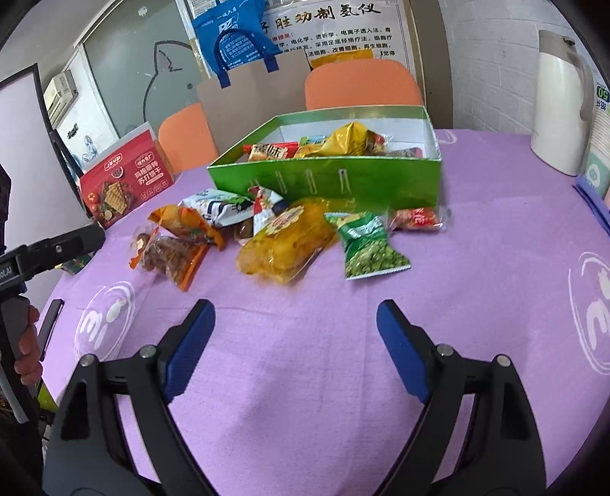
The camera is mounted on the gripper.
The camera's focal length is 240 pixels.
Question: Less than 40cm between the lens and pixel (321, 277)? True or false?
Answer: True.

